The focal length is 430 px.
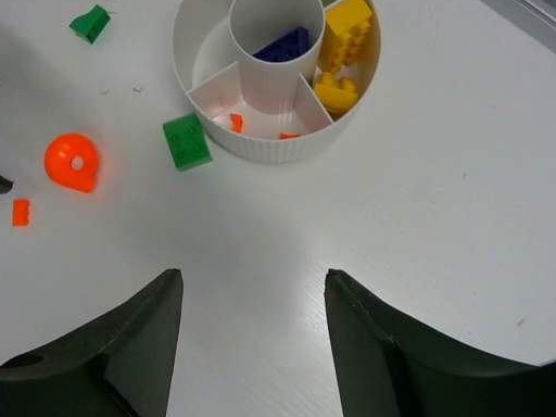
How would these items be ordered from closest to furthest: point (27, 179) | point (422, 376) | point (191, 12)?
1. point (422, 376)
2. point (191, 12)
3. point (27, 179)

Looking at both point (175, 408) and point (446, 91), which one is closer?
point (175, 408)

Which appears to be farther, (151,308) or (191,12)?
(191,12)

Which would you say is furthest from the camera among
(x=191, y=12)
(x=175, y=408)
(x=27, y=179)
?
(x=27, y=179)

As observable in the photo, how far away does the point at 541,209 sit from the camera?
38.3 cm

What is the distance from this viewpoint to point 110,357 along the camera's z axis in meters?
0.074

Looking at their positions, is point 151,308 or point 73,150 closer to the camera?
point 151,308

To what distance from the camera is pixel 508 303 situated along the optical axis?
0.371 metres

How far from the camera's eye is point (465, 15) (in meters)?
0.405

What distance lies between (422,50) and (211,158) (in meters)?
0.219

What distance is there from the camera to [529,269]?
1.232 ft

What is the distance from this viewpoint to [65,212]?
37.5 cm

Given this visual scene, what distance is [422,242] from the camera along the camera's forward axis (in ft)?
1.237

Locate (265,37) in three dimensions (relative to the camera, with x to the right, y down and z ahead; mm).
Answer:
(-10, -135, 340)

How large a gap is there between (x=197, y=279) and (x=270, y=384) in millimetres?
109

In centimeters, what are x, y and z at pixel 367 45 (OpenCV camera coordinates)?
(6.8, -12.4, 32.9)

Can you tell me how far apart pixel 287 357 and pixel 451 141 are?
0.787ft

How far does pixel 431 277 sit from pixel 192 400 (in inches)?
9.07

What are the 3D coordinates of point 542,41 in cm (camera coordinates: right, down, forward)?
(24.5, -15.5, 40.5)

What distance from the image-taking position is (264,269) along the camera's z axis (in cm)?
37.2

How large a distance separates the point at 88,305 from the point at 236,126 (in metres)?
0.202

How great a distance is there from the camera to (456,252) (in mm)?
376

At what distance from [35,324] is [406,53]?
0.413 m
